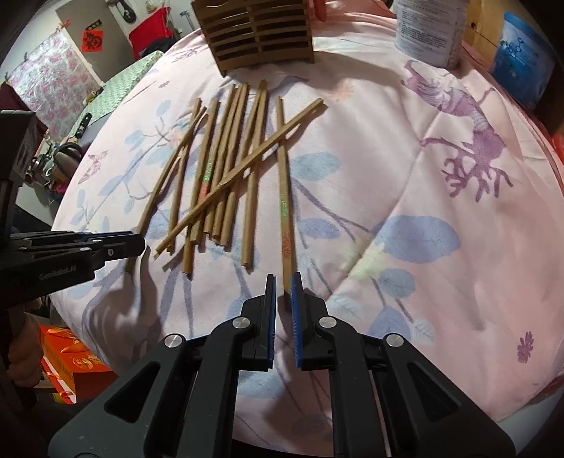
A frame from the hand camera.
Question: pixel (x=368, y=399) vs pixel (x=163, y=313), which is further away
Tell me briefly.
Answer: Of pixel (x=368, y=399) and pixel (x=163, y=313), the more remote from the camera is pixel (x=163, y=313).

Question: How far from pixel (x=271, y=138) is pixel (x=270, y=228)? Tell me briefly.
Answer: The distance separating pixel (x=270, y=228) and pixel (x=271, y=138) is roughly 0.084m.

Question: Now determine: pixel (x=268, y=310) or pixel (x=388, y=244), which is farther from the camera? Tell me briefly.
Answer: Out of pixel (x=268, y=310) and pixel (x=388, y=244), the one further from the camera is pixel (x=388, y=244).

